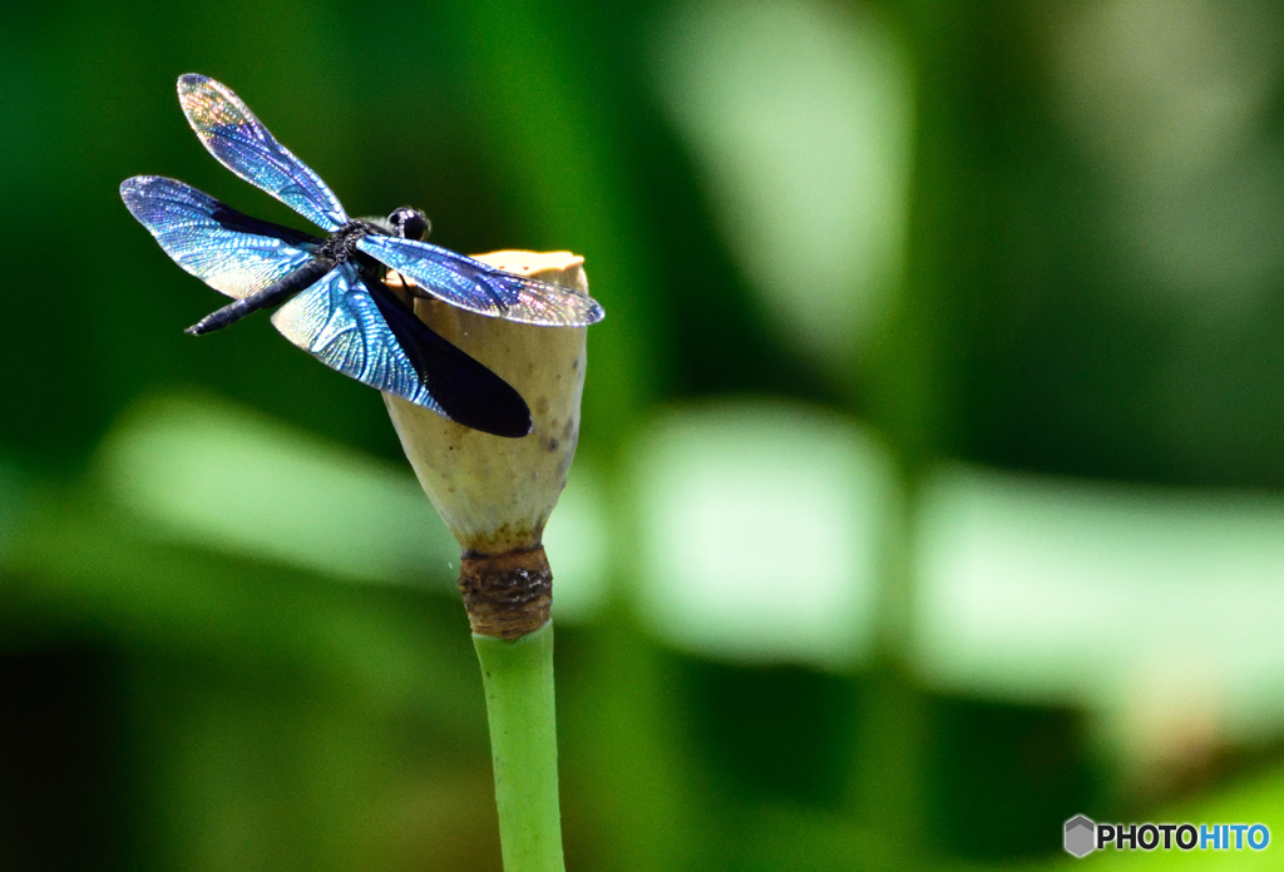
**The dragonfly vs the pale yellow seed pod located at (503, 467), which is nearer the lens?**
the pale yellow seed pod

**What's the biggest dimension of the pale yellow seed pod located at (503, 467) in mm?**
54 mm

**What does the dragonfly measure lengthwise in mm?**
75 mm

